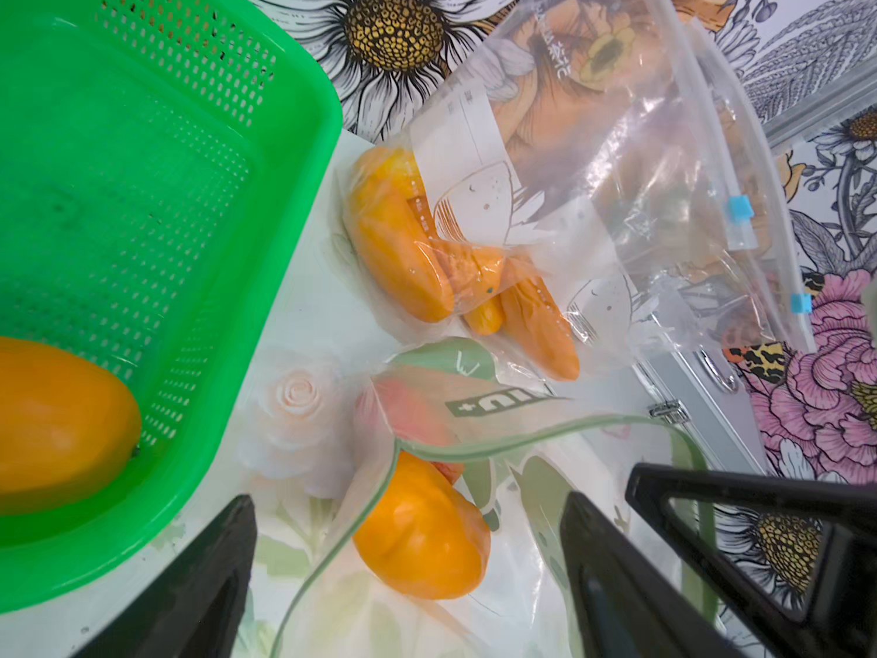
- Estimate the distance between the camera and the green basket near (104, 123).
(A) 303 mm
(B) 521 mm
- (A) 303 mm
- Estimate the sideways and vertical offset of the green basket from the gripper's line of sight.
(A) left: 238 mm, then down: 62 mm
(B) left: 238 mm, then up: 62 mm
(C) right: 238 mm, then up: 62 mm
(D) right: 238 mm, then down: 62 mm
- (B) left: 238 mm, then up: 62 mm
